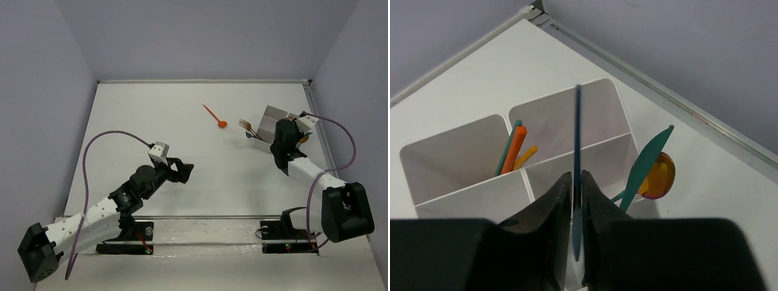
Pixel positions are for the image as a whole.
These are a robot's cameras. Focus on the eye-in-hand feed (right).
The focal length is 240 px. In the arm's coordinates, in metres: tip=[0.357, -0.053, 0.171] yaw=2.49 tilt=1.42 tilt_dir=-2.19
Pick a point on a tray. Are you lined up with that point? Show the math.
Tray: at (456, 154)
Where the gripper would land, going straight down: (602, 228)
Error right in the picture ~ -0.120 m
Error up in the picture ~ 0.047 m
Picture right, in the arm's axes = (cos(yaw), sin(yaw)) = (cos(2.49), sin(2.49)) = (-0.795, 0.606)
Picture up, in the arm's axes = (-sin(yaw), cos(yaw)) = (-0.606, -0.795)
Move = error right * picture right + error up * picture up = -0.120 * (-0.795, 0.606) + 0.047 * (-0.606, -0.795) = (0.067, -0.110) m
Goal = tip + move = (0.357, -0.053) + (0.067, -0.110) = (0.424, -0.163) m
Distance to move = sqrt(0.067**2 + (-0.110)**2) = 0.129 m
Lined up (within 0.02 m)? 0.129 >= 0.02, so no
